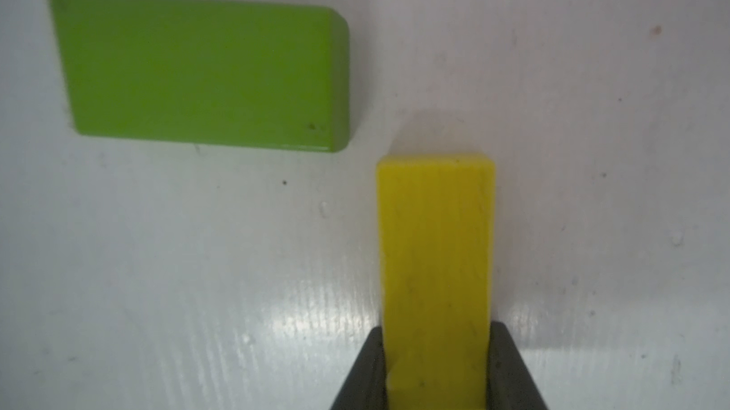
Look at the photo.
- Are my fingertips within 9 cm of the yellow block near 435,245?
(A) Yes
(B) No
- A
- Compute the depth of the green block near 199,72 in camera coordinates.
(A) 3.3 cm
(B) 9.4 cm
(C) 6.6 cm
(D) 4.7 cm
- C
- Calculate the gripper-frame translation, excluding approach, that aligns the gripper with the green block near 199,72.
(A) left: 5.1 cm, up: 7.6 cm
(B) right: 5.1 cm, up: 7.6 cm
(C) left: 5.1 cm, down: 7.6 cm
(D) right: 5.1 cm, down: 7.6 cm
- A
